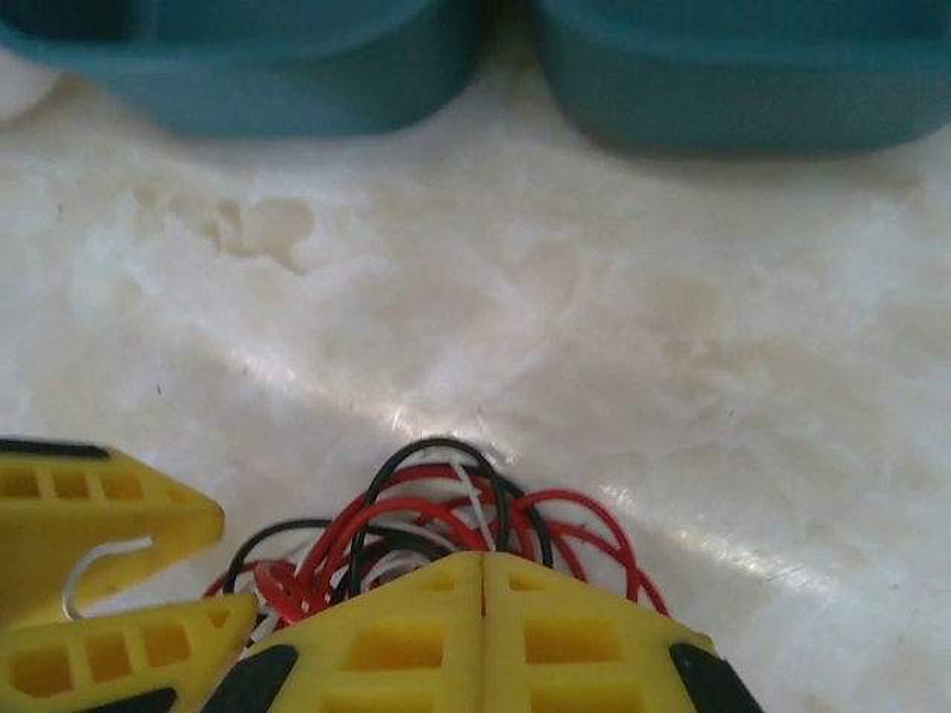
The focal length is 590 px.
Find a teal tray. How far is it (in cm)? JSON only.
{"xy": [223, 67], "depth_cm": 15.3}
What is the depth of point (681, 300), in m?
0.193
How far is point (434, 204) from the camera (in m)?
0.209
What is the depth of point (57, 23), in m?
0.193
